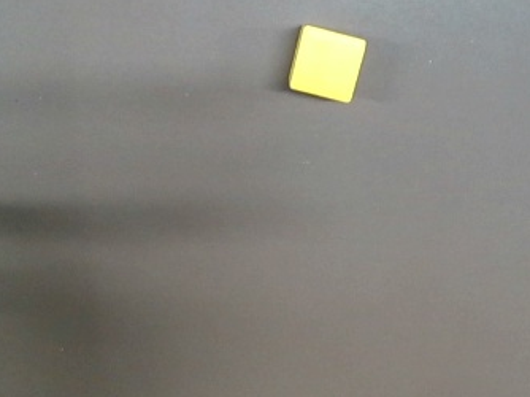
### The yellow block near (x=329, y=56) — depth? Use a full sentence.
From the look of it, the yellow block near (x=329, y=56) is 475 mm from the camera.

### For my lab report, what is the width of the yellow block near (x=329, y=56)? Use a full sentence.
The real-world width of the yellow block near (x=329, y=56) is close to 50 mm.

